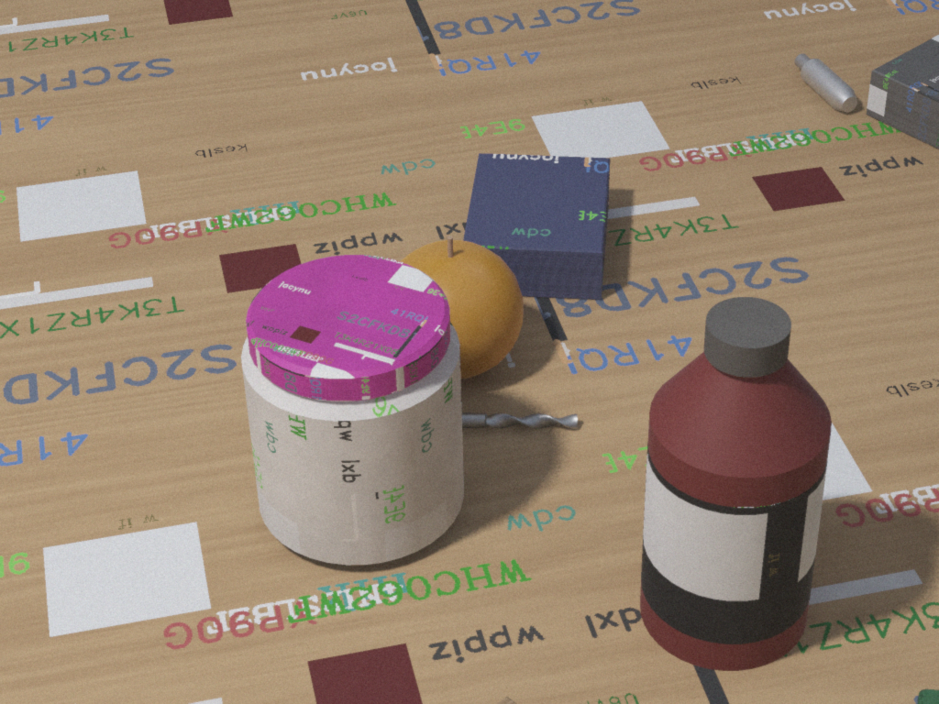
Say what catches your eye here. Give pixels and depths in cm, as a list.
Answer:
- plug (826,83): 105.2 cm
- box (544,220): 92.2 cm

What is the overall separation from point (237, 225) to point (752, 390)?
1.274ft

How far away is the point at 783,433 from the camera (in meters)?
0.669

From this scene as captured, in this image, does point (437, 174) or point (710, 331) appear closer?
point (710, 331)

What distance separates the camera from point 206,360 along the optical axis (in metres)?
0.888

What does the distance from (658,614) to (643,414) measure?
0.140 metres

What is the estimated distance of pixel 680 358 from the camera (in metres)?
0.882

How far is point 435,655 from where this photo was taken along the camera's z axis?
73.9cm

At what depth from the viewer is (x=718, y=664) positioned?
72.8 centimetres

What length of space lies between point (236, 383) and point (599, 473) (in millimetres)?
177

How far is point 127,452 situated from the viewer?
32.99 inches

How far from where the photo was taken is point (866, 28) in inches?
44.34

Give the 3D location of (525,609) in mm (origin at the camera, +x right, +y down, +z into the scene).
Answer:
(23, 103, 757)

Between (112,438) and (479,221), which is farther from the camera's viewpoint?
(479,221)

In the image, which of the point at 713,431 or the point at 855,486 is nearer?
the point at 713,431

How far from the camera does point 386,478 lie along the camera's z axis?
745mm

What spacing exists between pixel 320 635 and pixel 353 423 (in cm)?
9.0

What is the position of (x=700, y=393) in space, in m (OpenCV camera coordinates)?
(0.082, 0.015, 0.674)
